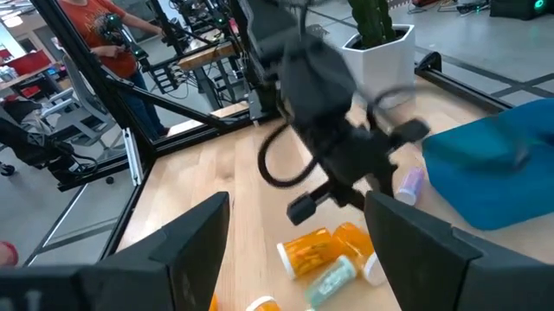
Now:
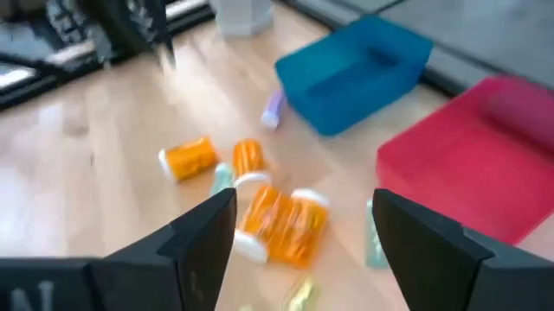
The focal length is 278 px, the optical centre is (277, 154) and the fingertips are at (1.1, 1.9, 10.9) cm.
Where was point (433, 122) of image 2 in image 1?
out of view
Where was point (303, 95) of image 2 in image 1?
[451, 178]
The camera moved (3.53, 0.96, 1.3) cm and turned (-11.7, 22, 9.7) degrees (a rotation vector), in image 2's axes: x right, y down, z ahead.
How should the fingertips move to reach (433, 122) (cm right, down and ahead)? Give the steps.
Same point in image 1: out of view, so can't triangulate
Depth ~ 30.2 cm
Right of the camera ~ 17.1 cm
Down from the camera ~ -3.6 cm
From the fingertips = (right, down, depth) - fingertips = (17.1, -3.6, 30.2) - (1.1, 1.9, 10.9) = (16.0, -5.5, 19.3) cm
Between the fingers? no
